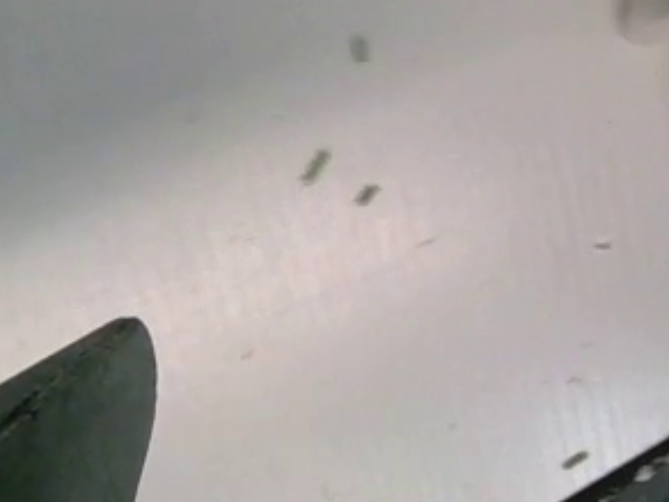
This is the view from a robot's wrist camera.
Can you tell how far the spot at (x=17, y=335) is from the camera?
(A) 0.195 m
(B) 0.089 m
A
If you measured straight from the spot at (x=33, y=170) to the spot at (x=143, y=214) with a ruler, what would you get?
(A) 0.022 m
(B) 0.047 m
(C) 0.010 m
A
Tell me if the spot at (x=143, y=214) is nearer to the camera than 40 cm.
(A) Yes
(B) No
A
